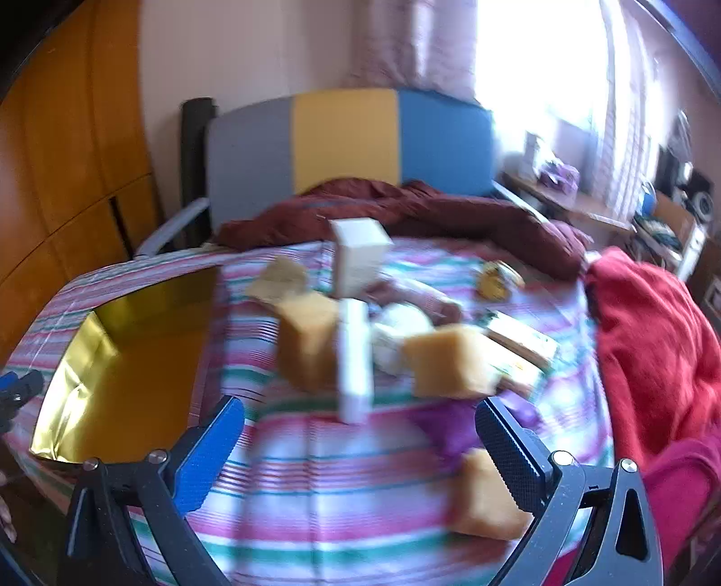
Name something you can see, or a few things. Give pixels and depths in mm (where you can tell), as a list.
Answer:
- purple wrapper [446,424]: 197 mm
- tall white carton [361,257]: 290 mm
- red cloth [654,343]
- white slim box [356,361]: 203 mm
- yellow sponge block [485,501]: 142 mm
- maroon blanket [406,208]: 474 mm

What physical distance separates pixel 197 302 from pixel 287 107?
85.3cm

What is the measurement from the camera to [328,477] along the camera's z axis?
0.178m

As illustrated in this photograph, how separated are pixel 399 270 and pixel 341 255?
13.8 cm

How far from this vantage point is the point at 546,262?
0.405m

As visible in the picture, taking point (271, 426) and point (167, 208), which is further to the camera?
point (167, 208)

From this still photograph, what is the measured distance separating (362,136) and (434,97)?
320 millimetres

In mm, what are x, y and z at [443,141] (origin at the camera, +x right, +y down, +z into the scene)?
(301, -626, 819)

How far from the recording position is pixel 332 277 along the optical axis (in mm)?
312

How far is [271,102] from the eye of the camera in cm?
76.8

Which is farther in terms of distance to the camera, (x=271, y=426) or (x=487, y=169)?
(x=487, y=169)

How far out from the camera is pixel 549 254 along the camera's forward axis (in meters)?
0.389

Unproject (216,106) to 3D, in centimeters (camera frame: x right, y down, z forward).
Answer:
(-64.4, -94.4, 84.9)

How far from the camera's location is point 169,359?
0.904ft

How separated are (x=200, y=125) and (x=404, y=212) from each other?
1038 millimetres

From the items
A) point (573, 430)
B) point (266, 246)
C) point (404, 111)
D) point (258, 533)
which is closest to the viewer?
point (258, 533)

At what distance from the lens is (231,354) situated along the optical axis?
0.900 ft

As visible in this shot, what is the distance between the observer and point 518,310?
1.098ft
